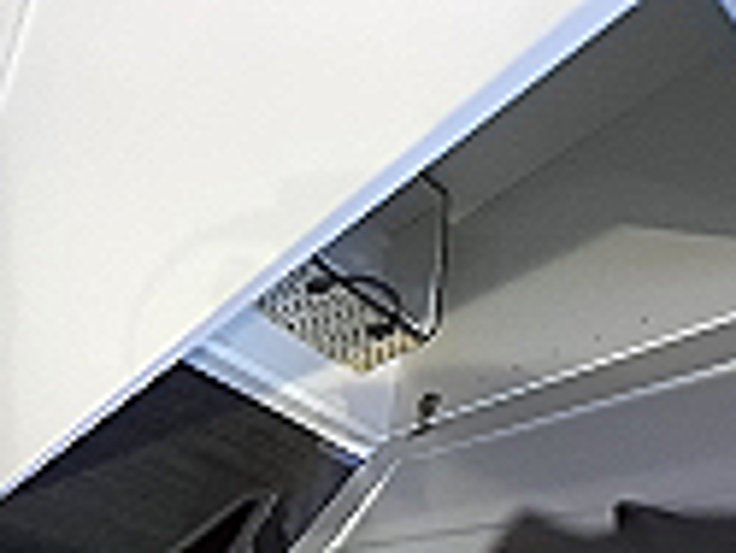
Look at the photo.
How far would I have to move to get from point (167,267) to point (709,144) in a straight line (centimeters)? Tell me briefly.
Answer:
In the real scene, point (167,267) and point (709,144) are separated by 80.8 cm, point to point.
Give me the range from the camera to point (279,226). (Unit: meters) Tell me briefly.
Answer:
The depth of point (279,226) is 0.196 m.
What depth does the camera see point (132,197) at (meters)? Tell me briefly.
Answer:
Point (132,197) sits 0.282 m from the camera.
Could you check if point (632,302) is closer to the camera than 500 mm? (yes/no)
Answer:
No
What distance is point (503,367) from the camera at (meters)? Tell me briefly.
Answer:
Point (503,367) appears at a camera distance of 0.841 m.
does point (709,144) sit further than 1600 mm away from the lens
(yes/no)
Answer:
No
